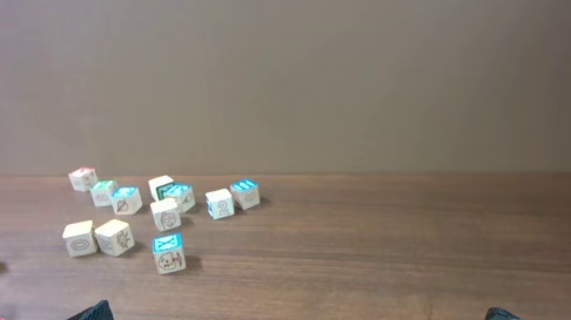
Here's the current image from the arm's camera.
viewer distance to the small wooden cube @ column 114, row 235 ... 18 in
